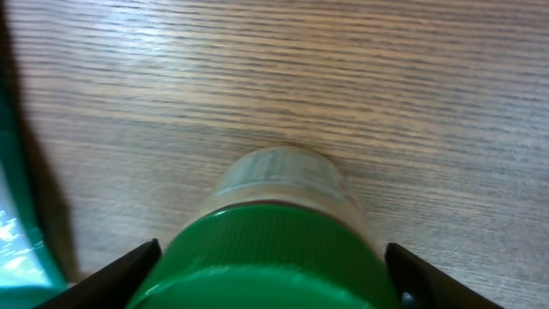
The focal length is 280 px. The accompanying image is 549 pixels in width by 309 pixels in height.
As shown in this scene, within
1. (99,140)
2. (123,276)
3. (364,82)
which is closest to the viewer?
(123,276)

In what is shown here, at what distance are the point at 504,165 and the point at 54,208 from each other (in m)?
0.224

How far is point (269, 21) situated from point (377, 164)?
7.7 cm

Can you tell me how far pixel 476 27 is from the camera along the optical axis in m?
0.106

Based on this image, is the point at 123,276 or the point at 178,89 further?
the point at 178,89

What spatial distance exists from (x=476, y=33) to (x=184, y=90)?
0.122 meters

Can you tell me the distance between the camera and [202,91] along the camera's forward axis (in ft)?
0.408

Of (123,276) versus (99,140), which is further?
(99,140)

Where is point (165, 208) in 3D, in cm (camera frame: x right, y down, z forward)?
(-5.5, 2.8, 14.3)

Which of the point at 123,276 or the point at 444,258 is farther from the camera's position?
the point at 444,258

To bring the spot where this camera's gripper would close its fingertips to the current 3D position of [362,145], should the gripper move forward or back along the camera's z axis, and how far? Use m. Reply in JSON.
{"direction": "forward", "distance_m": 0.029}

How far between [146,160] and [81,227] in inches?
2.36

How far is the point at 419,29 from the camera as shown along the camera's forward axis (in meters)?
0.108

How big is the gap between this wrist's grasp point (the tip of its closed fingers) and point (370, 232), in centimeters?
6.2

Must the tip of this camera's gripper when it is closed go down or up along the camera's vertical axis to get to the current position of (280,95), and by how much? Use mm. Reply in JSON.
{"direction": "up", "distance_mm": 60}

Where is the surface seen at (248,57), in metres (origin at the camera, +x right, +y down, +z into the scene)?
(-0.010, -0.041, 0.118)

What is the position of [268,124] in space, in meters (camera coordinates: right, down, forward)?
(-0.002, -0.013, 0.126)

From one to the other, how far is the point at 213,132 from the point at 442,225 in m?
0.116

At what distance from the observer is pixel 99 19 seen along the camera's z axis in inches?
4.73

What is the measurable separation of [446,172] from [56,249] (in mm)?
211

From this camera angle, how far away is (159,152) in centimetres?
13.5

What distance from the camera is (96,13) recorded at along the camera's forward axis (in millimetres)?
120

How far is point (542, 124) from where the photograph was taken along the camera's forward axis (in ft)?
0.371

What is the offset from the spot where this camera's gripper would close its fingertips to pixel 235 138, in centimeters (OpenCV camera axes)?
(-1.7, -4.2, 3.4)

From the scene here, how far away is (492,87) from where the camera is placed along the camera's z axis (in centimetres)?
11.1

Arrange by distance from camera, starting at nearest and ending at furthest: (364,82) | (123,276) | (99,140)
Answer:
(123,276), (364,82), (99,140)

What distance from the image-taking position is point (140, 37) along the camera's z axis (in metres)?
0.121
